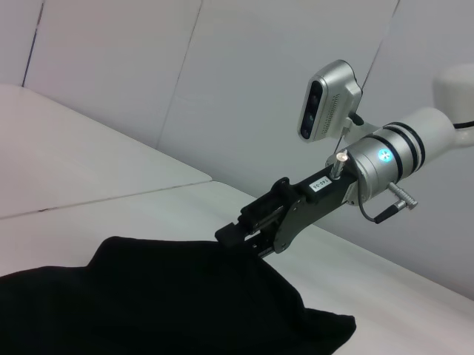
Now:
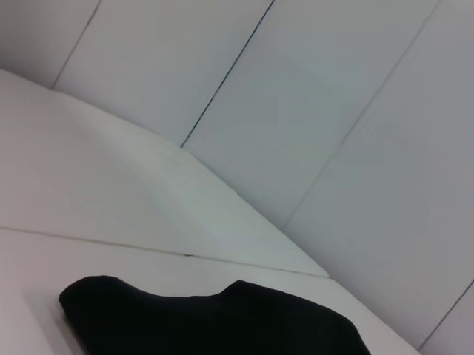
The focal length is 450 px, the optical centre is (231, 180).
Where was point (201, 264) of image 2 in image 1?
[61, 215]
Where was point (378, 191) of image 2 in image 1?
[236, 84]
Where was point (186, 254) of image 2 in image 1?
[40, 210]
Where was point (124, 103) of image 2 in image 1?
out of view
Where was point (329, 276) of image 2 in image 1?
[212, 179]
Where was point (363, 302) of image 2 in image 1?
[249, 193]
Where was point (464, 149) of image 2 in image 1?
[304, 20]
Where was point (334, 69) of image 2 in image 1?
out of view
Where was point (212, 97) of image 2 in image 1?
[38, 22]
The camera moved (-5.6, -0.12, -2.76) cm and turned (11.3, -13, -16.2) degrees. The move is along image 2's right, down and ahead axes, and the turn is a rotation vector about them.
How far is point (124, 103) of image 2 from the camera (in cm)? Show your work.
Match in image 1: out of view, so can't triangulate
Depth ≈ 106.8 cm
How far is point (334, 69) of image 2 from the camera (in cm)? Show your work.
Match in image 1: out of view, so can't triangulate
Depth ≈ 103.0 cm
